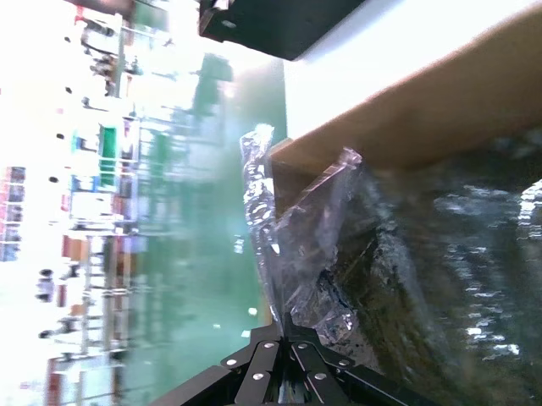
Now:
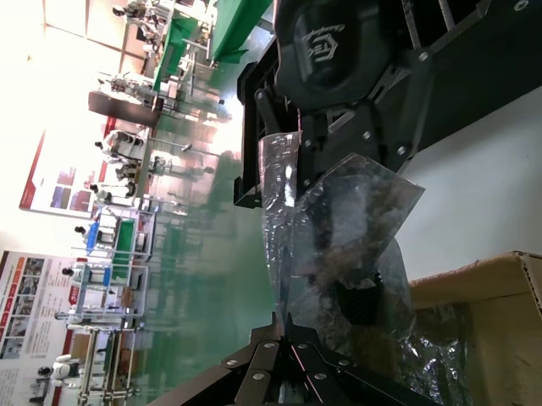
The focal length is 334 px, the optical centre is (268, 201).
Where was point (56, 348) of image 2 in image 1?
[53, 251]
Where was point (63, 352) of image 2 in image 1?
[62, 255]
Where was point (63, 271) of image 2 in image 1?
[50, 180]
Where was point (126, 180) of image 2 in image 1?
[103, 79]
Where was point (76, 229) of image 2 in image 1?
[57, 136]
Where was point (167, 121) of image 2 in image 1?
[143, 10]
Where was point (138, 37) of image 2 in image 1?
out of view
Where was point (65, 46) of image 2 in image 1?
out of view
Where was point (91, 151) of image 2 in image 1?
[60, 48]
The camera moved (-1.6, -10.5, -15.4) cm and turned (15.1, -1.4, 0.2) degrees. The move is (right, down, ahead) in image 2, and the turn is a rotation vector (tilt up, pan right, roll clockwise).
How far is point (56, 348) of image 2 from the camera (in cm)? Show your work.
In image 1: (53, 251)
Lens distortion: small
Corrected for the turn = (53, 251) rotated by (-15.1, 1.4, -0.2) degrees = (48, 346)
Disparity in x = 48 − 56 = -8 px, too small to triangulate
Depth ≈ 612.6 cm
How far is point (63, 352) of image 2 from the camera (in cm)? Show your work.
In image 1: (62, 255)
Lens distortion: small
Corrected for the turn = (62, 255) rotated by (-15.1, 1.4, -0.2) degrees = (57, 351)
Disparity in x = 57 − 63 = -6 px, too small to triangulate
Depth ≈ 615.3 cm
